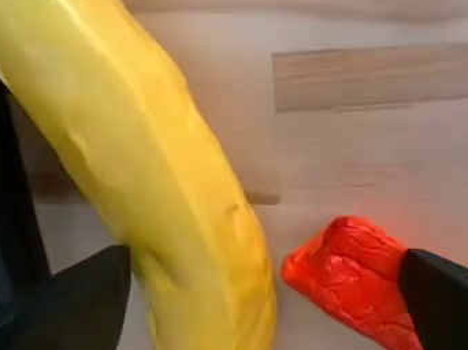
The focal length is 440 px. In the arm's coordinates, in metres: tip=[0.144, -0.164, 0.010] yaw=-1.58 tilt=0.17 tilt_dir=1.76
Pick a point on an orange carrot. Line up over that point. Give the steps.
Orange carrot: at (356, 285)
Going straight down, the gripper lands at: (285, 211)
Error right in the image: about 0.022 m
Error up in the image: about -0.012 m
Image right, in the arm's axes = (cos(yaw), sin(yaw)) = (cos(-1.58), sin(-1.58)) = (-0.009, -1.000)
Image up, in the arm's axes = (-sin(yaw), cos(yaw)) = (1.000, -0.009)
Move = error right * image right + error up * image up = 0.022 * (-0.009, -1.000) + (-0.012) * (1.000, -0.009) = (-0.012, -0.022) m
Goal = tip + move = (0.144, -0.164) + (-0.012, -0.022) = (0.132, -0.186) m
Length of the move = sqrt((-0.012)^2 + (-0.022)^2) = 0.025 m
Lined up before moving (within 0.02 m)? 0.025 >= 0.02, so no
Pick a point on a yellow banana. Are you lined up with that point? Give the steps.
Yellow banana: at (138, 187)
Going straight down, the gripper lands at: (285, 211)
Error right in the image: about -0.030 m
Error up in the image: about 0.024 m
Image right, in the arm's axes = (cos(yaw), sin(yaw)) = (cos(-1.58), sin(-1.58)) = (-0.009, -1.000)
Image up, in the arm's axes = (-sin(yaw), cos(yaw)) = (1.000, -0.009)
Move = error right * image right + error up * image up = -0.030 * (-0.009, -1.000) + 0.024 * (1.000, -0.009) = (0.024, 0.030) m
Goal = tip + move = (0.144, -0.164) + (0.024, 0.030) = (0.168, -0.134) m
Length of the move = sqrt(0.024^2 + 0.030^2) = 0.038 m
Lined up (within 0.02 m)? 0.038 >= 0.02, so no
